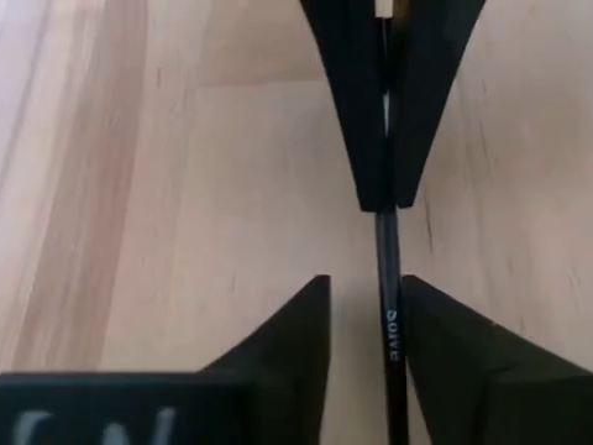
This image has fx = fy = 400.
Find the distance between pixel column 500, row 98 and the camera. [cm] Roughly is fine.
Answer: 12
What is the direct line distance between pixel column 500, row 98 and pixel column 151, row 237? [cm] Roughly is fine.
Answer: 12
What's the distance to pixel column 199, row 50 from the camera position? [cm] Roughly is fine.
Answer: 15
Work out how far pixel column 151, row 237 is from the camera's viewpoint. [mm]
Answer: 129
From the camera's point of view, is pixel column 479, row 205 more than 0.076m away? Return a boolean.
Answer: True
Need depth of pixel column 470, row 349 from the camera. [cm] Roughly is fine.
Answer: 6
